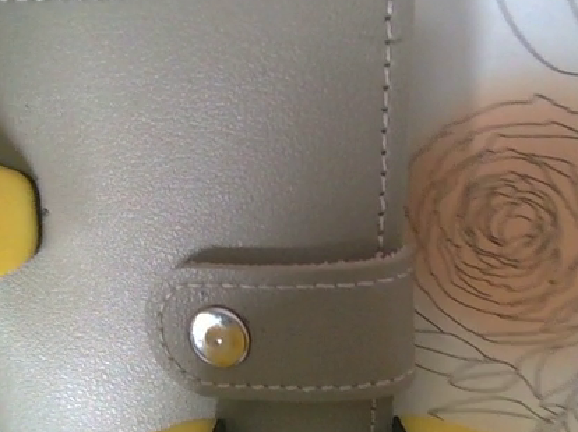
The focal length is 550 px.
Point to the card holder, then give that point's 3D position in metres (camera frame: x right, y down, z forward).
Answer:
(173, 138), at (-0.017, -0.011, 0.081)

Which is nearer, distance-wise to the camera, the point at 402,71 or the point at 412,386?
the point at 402,71

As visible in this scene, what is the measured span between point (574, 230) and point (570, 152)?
12 millimetres

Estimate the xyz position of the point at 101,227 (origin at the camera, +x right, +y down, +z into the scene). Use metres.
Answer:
(-0.030, 0.002, 0.088)

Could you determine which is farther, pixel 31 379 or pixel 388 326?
pixel 31 379

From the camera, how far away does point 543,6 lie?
7.6cm

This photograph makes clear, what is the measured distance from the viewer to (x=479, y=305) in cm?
8.8

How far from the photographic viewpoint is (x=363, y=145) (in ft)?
0.247

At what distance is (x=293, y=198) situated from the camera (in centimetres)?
7.9

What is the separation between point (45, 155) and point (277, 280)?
0.138ft

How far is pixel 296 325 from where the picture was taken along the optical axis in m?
0.079

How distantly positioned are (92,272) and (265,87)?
0.042 m

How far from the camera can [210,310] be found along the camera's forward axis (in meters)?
0.081

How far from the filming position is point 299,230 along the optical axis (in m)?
0.080

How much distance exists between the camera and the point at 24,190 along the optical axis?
8.8 centimetres

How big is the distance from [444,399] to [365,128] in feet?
0.166

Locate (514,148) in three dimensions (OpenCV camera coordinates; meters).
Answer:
(0.034, -0.010, 0.081)
